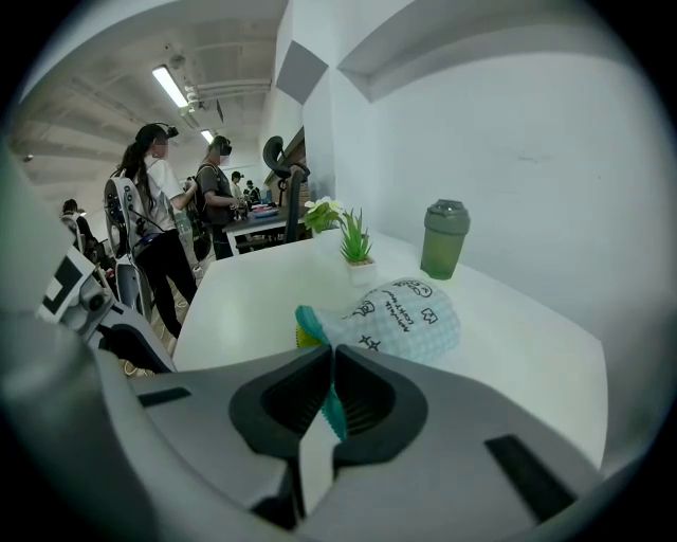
Estimate the camera's range to the point at [475, 230]. Report lengths in centimeters. -> Approximately 36.1 cm.
Which is farther out, the point at [366, 215] or the point at [461, 274]? -> The point at [366, 215].
Can you tell how far the point at [211, 188] is from the camera (centimeters)? -> Approximately 106.4 cm.
Distance between the point at [235, 311] and the point at [366, 215] please
Report lengths in centimeters. -> Approximately 67.0 cm.
Nearer to camera: the point at [235, 311], or the point at [221, 357]? -> The point at [221, 357].
What's the camera's distance to the point at [302, 260] (centimeters)? -> Approximately 40.9 cm.
